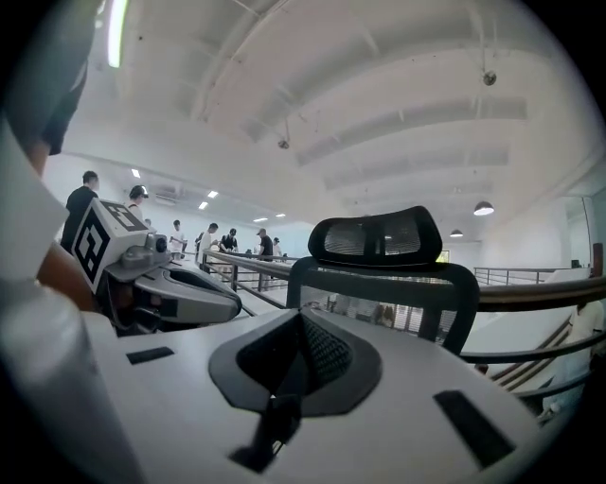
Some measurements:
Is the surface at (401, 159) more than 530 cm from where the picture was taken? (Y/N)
N.
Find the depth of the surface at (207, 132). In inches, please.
Approximately 86.3 in.
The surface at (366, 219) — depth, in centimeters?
That's 41.2 cm.
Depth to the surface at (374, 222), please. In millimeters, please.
Its depth is about 386 mm.
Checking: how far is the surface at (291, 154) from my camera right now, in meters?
3.363 m or so.
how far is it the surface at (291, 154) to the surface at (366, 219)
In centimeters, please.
I get 368.0 cm.
